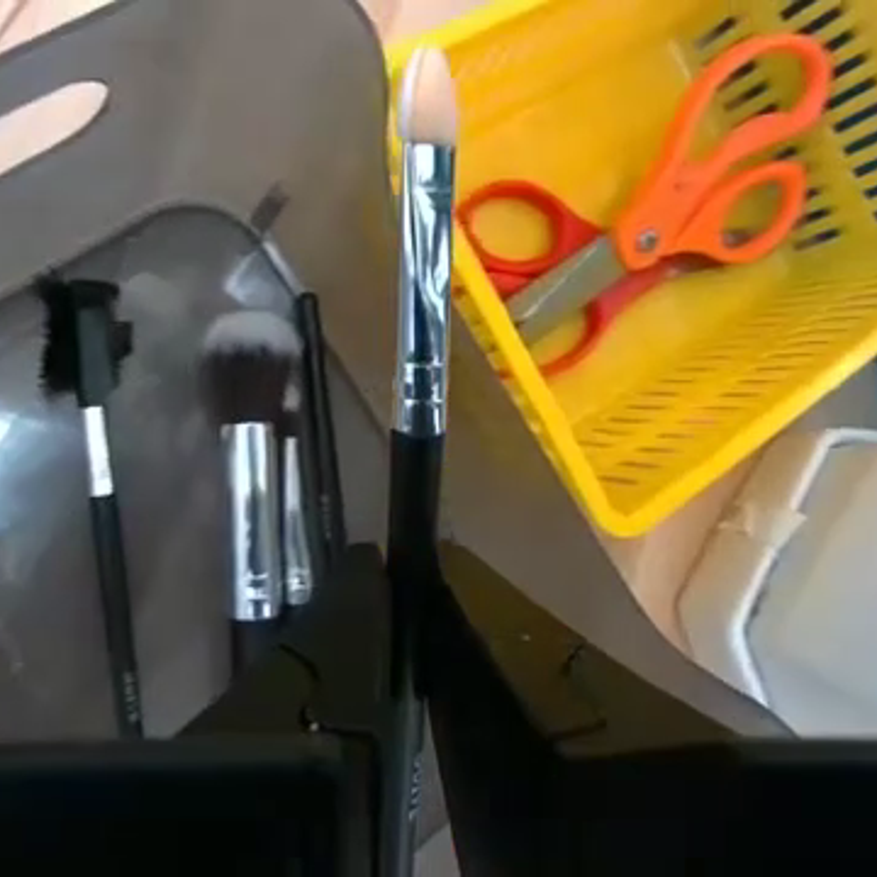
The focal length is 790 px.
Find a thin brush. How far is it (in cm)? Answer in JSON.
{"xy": [86, 342], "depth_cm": 18.1}
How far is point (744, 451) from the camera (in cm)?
17.9
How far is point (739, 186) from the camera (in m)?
0.223
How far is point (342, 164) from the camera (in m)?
0.173
